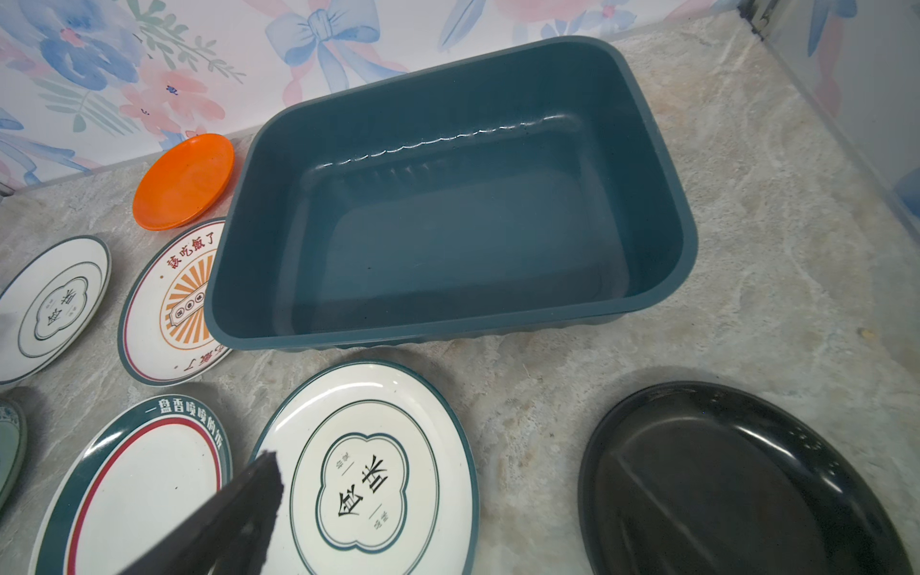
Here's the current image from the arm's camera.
**From this vantage point, how far off is the matching plate @ <167, 346> (inches)? Roughly is fine.**
14 inches.

**From this vantage point, how far off is the black plate @ <714, 488> (inches)? Roughly is fine.**
8 inches.

**Find the gripper displacement, left-right and up-down in the camera view, that aligns it with the black plate @ <714, 488>. Give it in inches. Roughly is fine.**
Right by 6 inches, down by 4 inches.

